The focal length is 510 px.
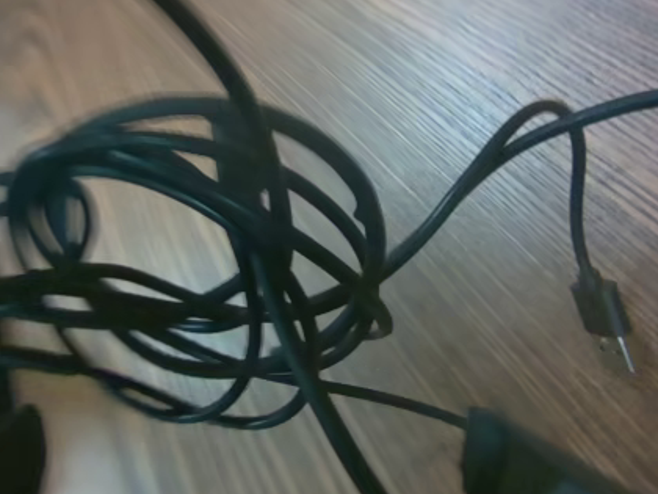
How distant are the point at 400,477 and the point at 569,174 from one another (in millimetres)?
130

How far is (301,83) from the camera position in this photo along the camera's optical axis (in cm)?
28.0

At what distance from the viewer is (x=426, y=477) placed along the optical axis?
0.195 m

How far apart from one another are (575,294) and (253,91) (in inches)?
8.00

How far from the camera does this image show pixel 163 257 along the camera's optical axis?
302 mm

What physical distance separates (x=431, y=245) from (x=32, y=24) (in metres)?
0.533

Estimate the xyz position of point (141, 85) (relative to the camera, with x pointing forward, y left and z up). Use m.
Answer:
(0.364, 0.140, 0.121)

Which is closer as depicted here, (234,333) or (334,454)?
(334,454)

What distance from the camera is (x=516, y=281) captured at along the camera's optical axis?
0.198 meters

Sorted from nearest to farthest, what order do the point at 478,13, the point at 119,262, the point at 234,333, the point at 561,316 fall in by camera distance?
the point at 561,316
the point at 478,13
the point at 234,333
the point at 119,262

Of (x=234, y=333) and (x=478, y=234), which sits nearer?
(x=478, y=234)

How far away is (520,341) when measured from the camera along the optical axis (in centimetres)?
19.2

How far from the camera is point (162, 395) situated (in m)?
0.272

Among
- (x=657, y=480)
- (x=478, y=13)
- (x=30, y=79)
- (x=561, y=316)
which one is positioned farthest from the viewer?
(x=30, y=79)

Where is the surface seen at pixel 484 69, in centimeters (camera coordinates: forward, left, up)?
(22.7, -6.6, 7.6)

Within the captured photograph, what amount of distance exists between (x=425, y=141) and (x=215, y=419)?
166mm

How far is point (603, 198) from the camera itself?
19.1 cm

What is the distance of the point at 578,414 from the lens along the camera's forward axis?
0.177 meters

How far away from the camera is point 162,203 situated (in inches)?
12.45

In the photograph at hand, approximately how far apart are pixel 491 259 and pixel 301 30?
174 millimetres

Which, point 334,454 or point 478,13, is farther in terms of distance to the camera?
point 478,13

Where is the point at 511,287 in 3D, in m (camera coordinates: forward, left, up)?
(0.198, -0.066, -0.015)

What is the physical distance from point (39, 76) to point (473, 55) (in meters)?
0.431
